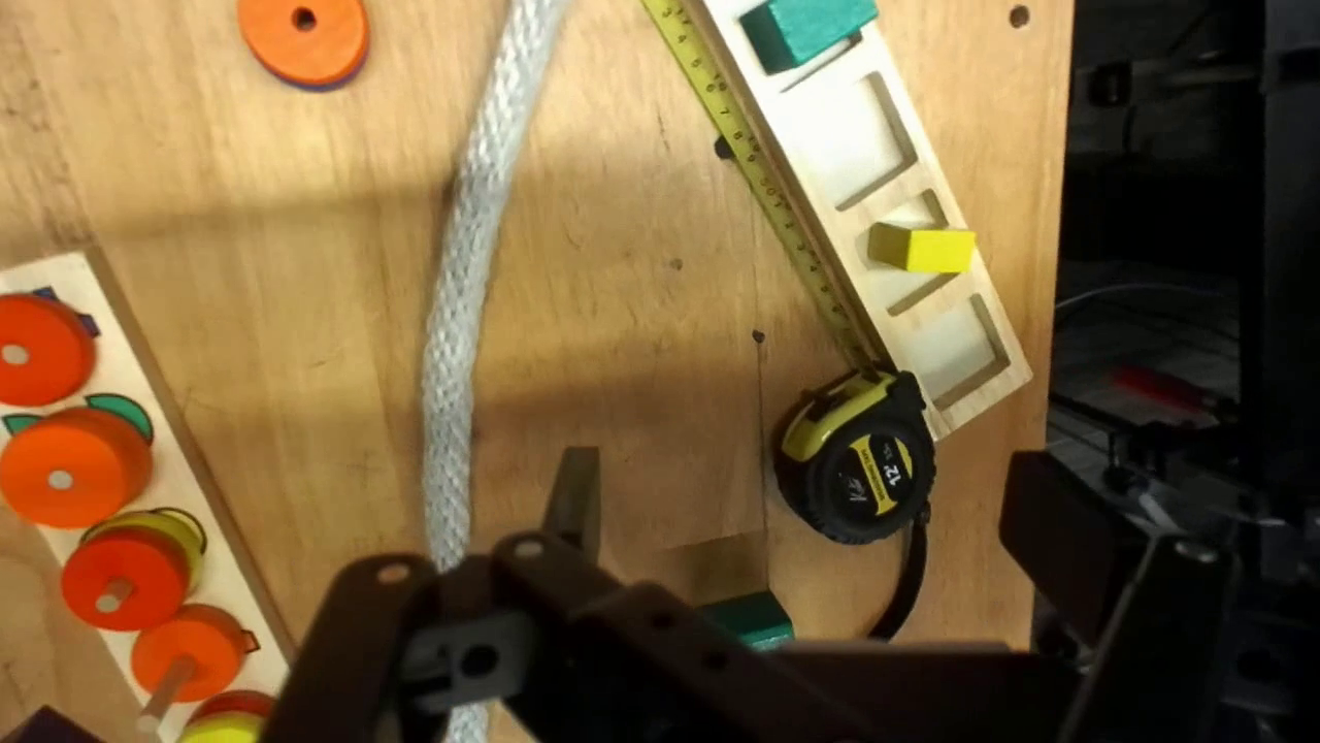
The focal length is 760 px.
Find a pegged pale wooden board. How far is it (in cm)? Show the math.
Pixel: (114, 362)
Edges: (49, 547), (196, 470)
Size in pixels = √((196 − 49)² + (547 − 470)²) = 166 px
Physical size ≈ 5.6 cm
Distance from the camera = focal length × physical size / size in pixels = 760 × 5.6 / 166 = 25.6 cm
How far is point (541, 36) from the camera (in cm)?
24.3
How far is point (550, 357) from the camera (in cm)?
29.4
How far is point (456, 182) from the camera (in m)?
0.26
